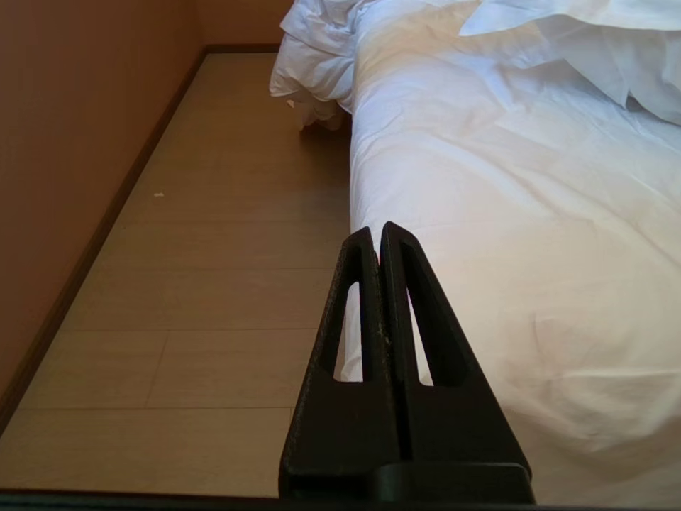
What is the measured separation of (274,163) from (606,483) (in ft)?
4.58

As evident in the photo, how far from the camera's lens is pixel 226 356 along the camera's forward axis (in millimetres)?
1042

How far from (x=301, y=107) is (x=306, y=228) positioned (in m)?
0.43

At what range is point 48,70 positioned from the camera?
1.11 metres

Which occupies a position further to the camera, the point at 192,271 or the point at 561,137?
the point at 192,271

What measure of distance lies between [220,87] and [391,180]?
5.848 ft

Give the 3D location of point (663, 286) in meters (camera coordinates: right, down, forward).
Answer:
(0.268, 0.026, 0.379)

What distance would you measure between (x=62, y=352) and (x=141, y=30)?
3.904 ft

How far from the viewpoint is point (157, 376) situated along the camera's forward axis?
101.0 cm

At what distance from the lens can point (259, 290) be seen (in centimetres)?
118.7

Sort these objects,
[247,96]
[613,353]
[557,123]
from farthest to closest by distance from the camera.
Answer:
[247,96] → [557,123] → [613,353]

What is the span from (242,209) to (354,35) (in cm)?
61.3

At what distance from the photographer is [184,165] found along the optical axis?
5.275ft

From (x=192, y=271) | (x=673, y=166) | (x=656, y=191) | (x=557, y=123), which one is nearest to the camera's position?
(x=656, y=191)

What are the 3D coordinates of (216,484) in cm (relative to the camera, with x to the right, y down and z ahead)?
(-23.5, 42.8, 84.3)

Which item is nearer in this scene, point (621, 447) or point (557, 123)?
point (621, 447)

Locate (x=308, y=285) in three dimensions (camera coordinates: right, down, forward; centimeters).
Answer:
(-8.7, 7.9, 119.5)

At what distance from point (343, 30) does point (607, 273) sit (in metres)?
0.93

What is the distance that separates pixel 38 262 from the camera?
105.9 centimetres

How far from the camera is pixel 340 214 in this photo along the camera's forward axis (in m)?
1.40

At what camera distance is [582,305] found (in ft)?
1.22

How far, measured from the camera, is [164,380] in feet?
3.28

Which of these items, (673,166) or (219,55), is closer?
(673,166)
